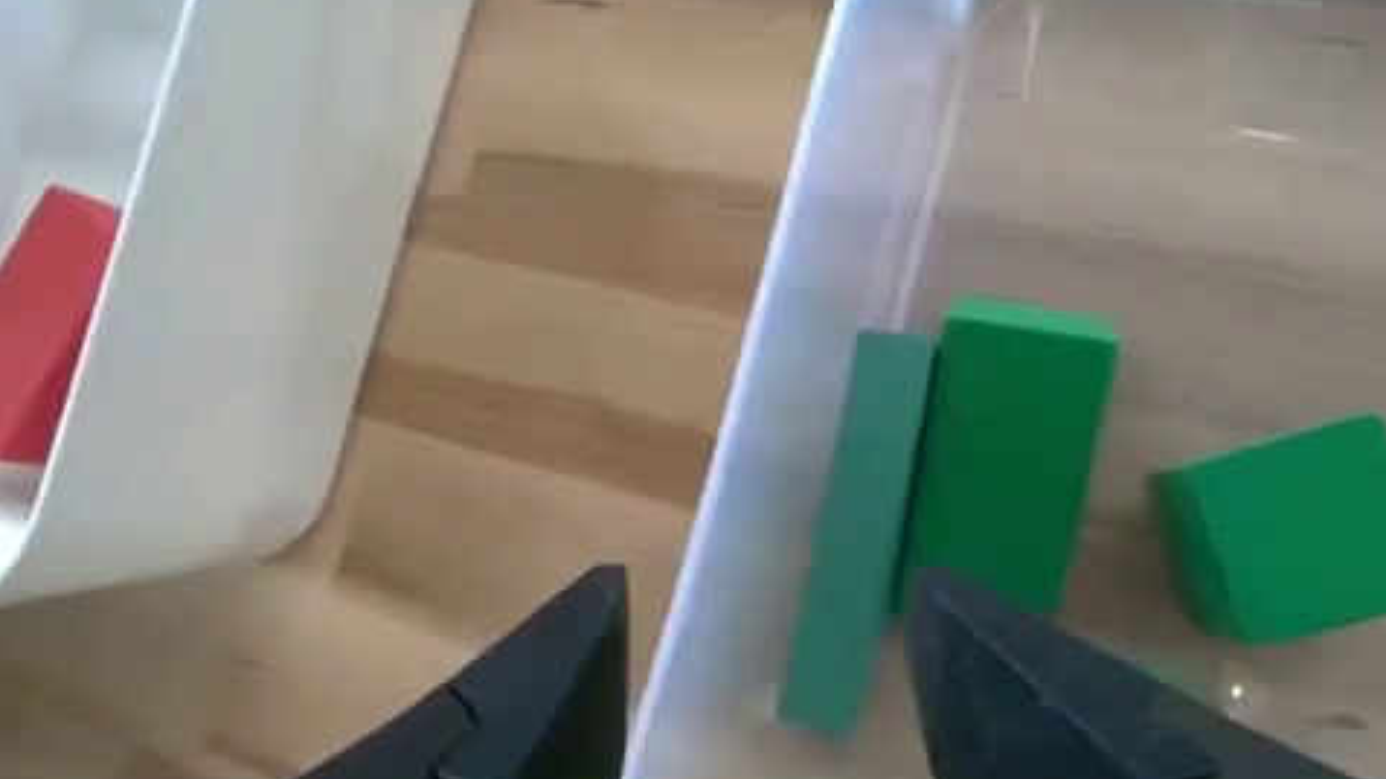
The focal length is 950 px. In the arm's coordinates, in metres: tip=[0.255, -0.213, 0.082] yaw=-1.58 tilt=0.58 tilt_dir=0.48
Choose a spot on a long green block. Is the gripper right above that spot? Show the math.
Long green block: pixel (1024, 356)
Going straight down, the gripper lands at: (858, 596)
Gap right in the image ≈ 0.031 m
Gap up in the image ≈ 0.043 m
Image right, in the arm's axes = (cos(yaw), sin(yaw)) = (cos(-1.58), sin(-1.58)) = (-0.009, -1.000)
Image up, in the arm's axes = (-sin(yaw), cos(yaw)) = (1.000, -0.009)
Move = gap right × image right + gap up × image up = 0.031 × (-0.009, -1.000) + 0.043 × (1.000, -0.009) = (0.043, -0.031) m
New position = tip + move = (0.255, -0.213) + (0.043, -0.031) = (0.298, -0.244) m
Length of the move = √(0.043² + (-0.031)²) = 0.053 m
Lined up (within 0.02 m)? 0.053 ≥ 0.02, so no
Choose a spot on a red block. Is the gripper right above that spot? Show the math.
Red block: pixel (4, 376)
Going straight down, the gripper lands at: (858, 596)
Gap right in the image ≈ -0.199 m
Gap up in the image ≈ 0.051 m
Image right, in the arm's axes = (cos(yaw), sin(yaw)) = (cos(-1.58), sin(-1.58)) = (-0.009, -1.000)
Image up, in the arm's axes = (-sin(yaw), cos(yaw)) = (1.000, -0.009)
Move = gap right × image right + gap up × image up = -0.199 × (-0.009, -1.000) + 0.051 × (1.000, -0.009) = (0.053, 0.199) m
New position = tip + move = (0.255, -0.213) + (0.053, 0.199) = (0.308, -0.014) m
Length of the move = √(0.053² + 0.199²) = 0.206 m
Lined up (within 0.02 m)? 0.206 ≥ 0.02, so no
